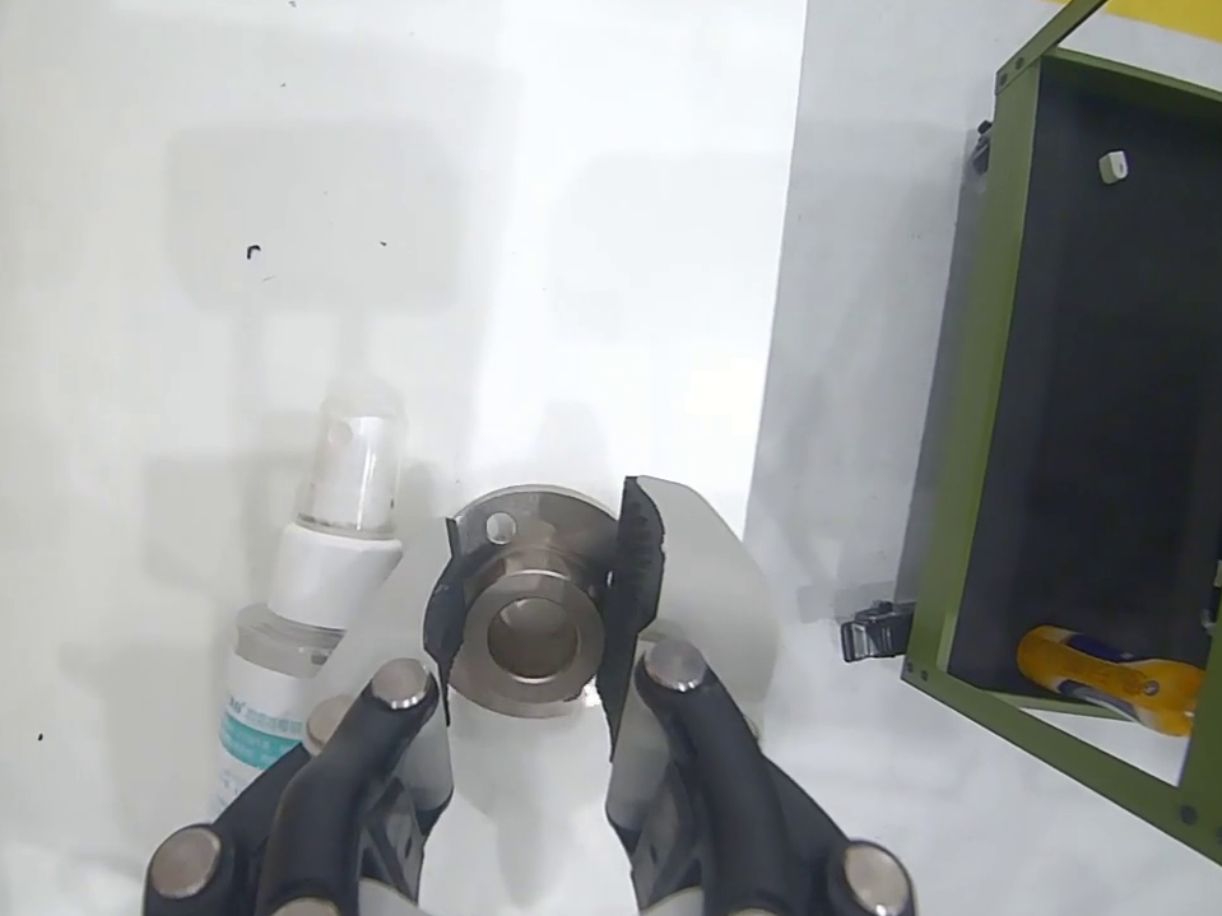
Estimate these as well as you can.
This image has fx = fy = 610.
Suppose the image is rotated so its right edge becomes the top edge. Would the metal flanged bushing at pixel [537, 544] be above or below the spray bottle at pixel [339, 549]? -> above
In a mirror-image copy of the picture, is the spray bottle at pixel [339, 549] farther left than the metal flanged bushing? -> no
